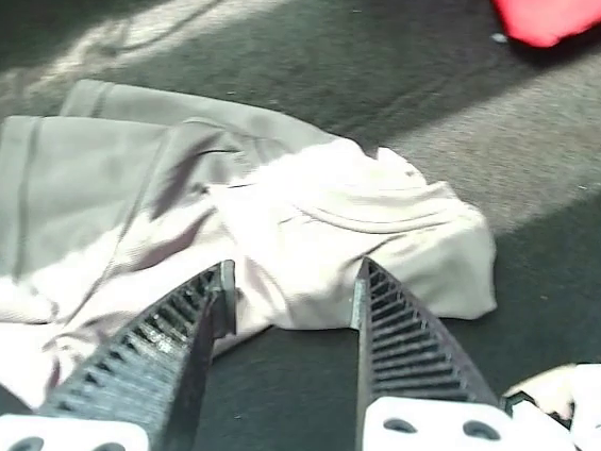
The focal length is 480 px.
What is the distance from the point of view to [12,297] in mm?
285

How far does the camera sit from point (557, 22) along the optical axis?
0.28 metres

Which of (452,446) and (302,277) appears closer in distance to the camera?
(452,446)

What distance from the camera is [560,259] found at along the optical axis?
1.034 ft

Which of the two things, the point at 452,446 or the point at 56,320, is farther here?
the point at 56,320

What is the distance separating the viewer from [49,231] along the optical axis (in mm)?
290

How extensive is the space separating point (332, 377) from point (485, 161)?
0.17 metres

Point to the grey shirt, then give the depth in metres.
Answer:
[296,218], 0.293 metres

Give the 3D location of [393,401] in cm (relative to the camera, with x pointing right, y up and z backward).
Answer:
(1.5, -2.9, -8.3)

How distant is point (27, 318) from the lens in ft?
0.94

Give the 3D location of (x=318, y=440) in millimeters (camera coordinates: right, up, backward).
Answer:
(11, -134, -309)

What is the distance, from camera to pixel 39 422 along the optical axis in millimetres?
73

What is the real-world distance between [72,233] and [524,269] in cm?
28.1

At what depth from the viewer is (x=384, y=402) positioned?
0.08 meters

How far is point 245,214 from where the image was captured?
29.1 cm

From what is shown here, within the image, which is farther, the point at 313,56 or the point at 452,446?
the point at 313,56

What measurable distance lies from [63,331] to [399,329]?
246 mm

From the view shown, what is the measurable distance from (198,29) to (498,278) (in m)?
0.24
